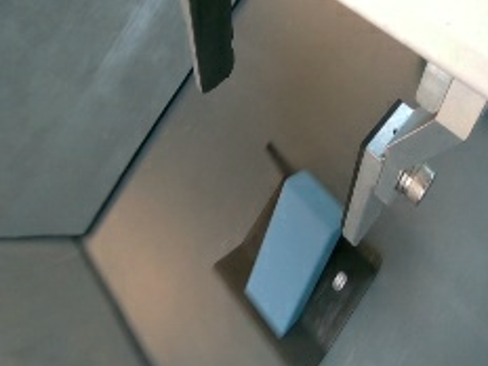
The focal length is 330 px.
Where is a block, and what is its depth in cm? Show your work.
Location: (303, 230)
Endpoints: (264, 243), (323, 265)
Size in the image = √((323 - 264)² + (265 - 243)²) = 63 px
Real size ≈ 5.4 cm
Depth = focal length × real size / size in the image = 330 × 5.4 / 63 = 28.3 cm
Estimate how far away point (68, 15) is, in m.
0.368
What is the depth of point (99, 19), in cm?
37.6
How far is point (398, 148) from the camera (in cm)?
9.8
